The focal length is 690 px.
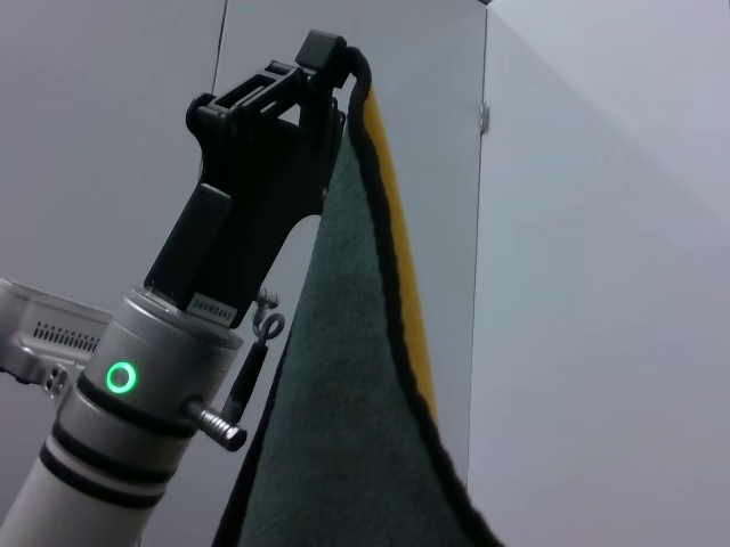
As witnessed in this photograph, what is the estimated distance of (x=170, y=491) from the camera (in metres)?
0.719

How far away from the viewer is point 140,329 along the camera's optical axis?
1.107 ft

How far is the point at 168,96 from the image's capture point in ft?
2.748

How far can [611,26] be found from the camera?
0.933 m

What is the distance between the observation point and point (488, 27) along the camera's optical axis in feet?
3.875

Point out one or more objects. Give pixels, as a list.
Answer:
- towel (341,457)

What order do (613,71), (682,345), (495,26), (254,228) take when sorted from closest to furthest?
(254,228) < (682,345) < (613,71) < (495,26)

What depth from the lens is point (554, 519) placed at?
799 millimetres

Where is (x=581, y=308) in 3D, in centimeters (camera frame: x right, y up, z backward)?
(25.5, -4.1, -84.9)

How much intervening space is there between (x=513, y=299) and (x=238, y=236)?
0.656m

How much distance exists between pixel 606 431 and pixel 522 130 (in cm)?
46.8

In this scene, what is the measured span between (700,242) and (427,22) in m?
0.578

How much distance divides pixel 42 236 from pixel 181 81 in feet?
0.854

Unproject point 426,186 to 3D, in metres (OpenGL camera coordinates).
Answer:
(0.079, 0.131, -1.016)

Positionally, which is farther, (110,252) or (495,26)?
(495,26)

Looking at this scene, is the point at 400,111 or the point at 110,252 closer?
the point at 110,252

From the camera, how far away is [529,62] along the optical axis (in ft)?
3.481

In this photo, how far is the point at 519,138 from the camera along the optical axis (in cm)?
103.1
